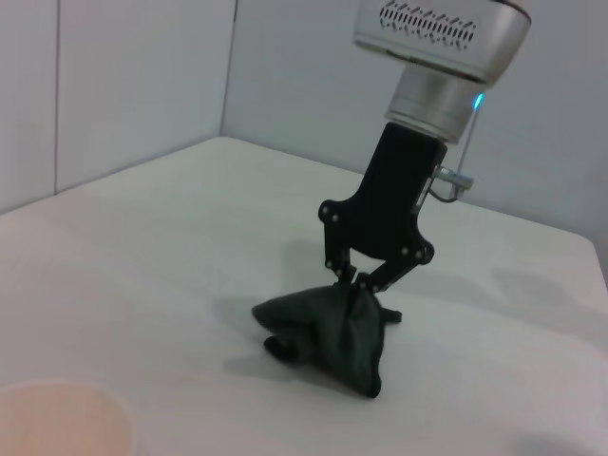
Prompt: How far from the camera would you say the surface at column 312, row 88 is?
Response: about 89.5cm

Prompt: Depth estimate for the surface at column 598, row 57, please.
Response: about 76.3cm

Prompt: What's the distance to the surface at column 405, row 224 from the camera position?
Response: about 40.0cm

Prompt: Which is nearer in depth, the surface at column 125, row 175 or the surface at column 477, row 426?
Response: the surface at column 477, row 426

Prompt: Who is nearer to the camera, the surface at column 72, row 219 or the surface at column 210, row 313?
Response: the surface at column 210, row 313

